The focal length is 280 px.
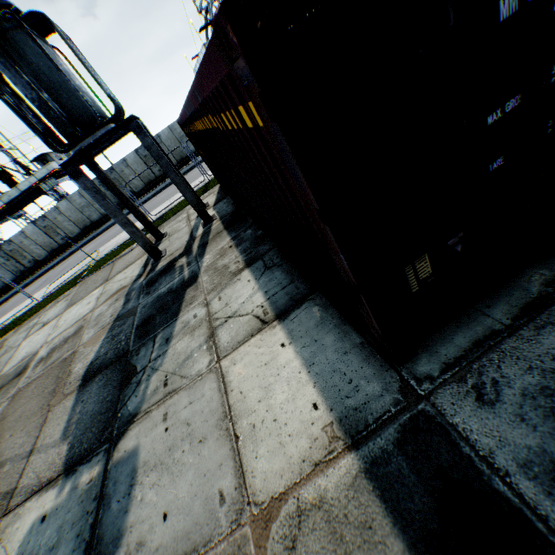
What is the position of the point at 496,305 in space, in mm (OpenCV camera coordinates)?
(2168, 279, 2748)

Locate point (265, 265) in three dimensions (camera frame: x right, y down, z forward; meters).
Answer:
(-0.24, -0.24, 5.57)

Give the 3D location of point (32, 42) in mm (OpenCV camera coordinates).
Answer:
(-5687, -5445, 6441)

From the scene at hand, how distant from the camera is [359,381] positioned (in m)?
2.91

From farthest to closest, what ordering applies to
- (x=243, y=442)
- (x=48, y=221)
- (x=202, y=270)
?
1. (x=48, y=221)
2. (x=202, y=270)
3. (x=243, y=442)

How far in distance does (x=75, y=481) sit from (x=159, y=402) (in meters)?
1.50

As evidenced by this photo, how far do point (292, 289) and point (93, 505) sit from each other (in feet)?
12.7

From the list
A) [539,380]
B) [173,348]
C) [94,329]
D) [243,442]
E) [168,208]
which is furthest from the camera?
[168,208]

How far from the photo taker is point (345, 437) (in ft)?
8.49

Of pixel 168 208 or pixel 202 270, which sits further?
pixel 168 208

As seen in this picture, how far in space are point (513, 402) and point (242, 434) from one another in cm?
258

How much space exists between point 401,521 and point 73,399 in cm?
629

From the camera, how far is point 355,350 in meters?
3.19

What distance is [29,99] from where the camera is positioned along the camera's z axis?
6809 mm

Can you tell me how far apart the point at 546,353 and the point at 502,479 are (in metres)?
1.08

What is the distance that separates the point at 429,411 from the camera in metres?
2.40

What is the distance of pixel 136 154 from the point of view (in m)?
24.9

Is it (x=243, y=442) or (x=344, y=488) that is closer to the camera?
(x=344, y=488)

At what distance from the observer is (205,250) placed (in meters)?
7.89

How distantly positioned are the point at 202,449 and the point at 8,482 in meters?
4.28

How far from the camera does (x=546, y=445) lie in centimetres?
191

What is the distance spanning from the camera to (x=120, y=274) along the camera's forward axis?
10.7 meters

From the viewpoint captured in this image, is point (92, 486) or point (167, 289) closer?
point (92, 486)
